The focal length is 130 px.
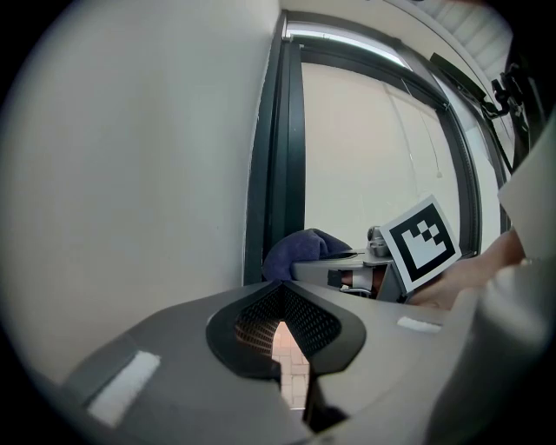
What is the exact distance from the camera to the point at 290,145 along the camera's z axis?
230mm

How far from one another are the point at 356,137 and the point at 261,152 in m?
0.301

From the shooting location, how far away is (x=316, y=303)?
0.069m

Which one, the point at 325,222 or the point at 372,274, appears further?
the point at 325,222

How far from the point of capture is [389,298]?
87 mm

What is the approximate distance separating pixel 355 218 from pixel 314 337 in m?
0.311

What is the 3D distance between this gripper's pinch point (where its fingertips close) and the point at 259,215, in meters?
0.133

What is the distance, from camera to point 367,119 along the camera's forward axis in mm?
318

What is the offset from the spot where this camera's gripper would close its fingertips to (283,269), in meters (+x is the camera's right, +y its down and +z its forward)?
(-0.002, 0.018, 0.067)

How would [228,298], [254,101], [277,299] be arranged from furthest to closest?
[254,101] → [277,299] → [228,298]

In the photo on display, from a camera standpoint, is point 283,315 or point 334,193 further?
point 334,193

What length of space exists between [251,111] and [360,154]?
1.003 feet

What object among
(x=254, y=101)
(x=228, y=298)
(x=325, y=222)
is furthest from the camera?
(x=325, y=222)

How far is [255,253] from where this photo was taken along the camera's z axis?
0.713 feet

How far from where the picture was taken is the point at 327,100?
321 millimetres

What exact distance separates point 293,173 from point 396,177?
34.5 centimetres

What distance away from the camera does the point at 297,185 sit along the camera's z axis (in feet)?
0.753

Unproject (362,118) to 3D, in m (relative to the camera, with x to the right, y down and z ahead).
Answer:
(0.267, -0.325, 0.318)

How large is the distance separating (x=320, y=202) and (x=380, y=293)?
0.246 metres

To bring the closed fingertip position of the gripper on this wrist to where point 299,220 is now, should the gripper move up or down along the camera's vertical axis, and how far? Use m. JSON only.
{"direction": "up", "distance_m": 0.052}

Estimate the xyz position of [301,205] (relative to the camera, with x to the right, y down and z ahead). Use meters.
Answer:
(0.039, -0.024, 0.229)

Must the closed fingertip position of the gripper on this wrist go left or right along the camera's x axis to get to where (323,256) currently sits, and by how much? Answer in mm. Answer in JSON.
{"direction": "right", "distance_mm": 59}

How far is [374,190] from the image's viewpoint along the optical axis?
31.3 centimetres

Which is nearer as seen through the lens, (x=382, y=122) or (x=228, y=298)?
(x=228, y=298)

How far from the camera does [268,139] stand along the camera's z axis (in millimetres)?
223

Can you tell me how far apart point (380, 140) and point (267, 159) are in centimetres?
38.2

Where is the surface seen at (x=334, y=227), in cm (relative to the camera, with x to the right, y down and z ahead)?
(13.5, 2.0, 31.2)
